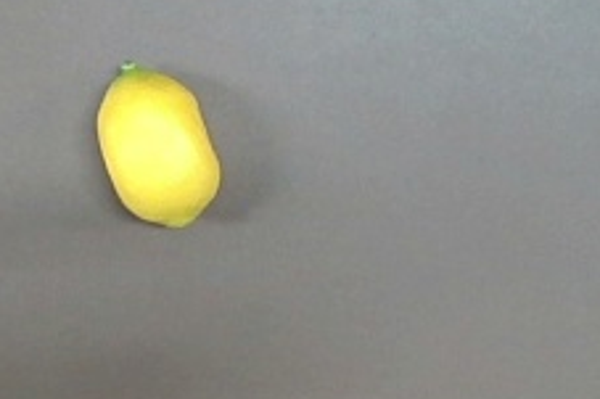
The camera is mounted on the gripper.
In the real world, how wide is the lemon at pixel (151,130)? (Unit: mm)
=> 57 millimeters.
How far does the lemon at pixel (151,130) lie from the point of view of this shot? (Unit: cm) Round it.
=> 54 centimeters.
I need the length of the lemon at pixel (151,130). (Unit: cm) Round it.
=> 9 centimeters.
